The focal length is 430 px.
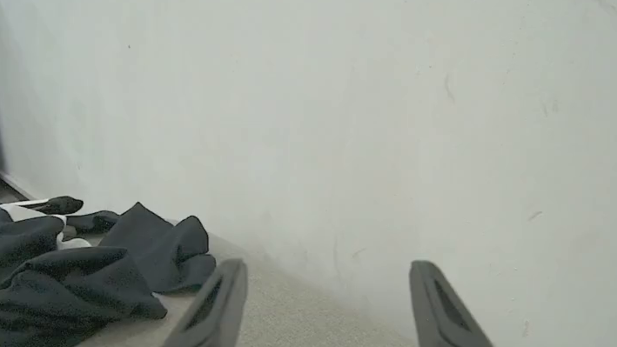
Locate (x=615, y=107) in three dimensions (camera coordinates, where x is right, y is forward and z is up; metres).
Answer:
(0.258, 0.352, 0.056)

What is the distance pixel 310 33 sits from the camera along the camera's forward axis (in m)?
0.560

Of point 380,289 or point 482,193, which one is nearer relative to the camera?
point 482,193

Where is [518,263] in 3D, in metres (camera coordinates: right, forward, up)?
(0.218, 0.431, -0.093)

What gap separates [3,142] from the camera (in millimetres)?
1556

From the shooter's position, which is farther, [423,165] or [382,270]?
[382,270]

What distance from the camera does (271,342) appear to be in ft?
1.205

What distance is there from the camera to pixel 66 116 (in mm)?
1118

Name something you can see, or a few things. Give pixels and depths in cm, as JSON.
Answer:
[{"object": "garment", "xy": [35, 279], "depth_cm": 32.3}]

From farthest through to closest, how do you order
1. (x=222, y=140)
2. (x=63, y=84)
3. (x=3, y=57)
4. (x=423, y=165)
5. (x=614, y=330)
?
(x=3, y=57) > (x=63, y=84) > (x=222, y=140) > (x=423, y=165) > (x=614, y=330)

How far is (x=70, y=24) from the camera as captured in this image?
98.8 cm

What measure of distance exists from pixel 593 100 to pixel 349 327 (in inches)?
11.92

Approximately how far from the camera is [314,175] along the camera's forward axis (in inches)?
23.77

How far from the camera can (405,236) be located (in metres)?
0.520

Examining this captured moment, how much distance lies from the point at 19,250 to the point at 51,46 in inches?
34.13

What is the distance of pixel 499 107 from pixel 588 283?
0.623ft

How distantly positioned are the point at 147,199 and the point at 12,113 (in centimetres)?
79.5

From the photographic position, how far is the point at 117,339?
0.349 metres
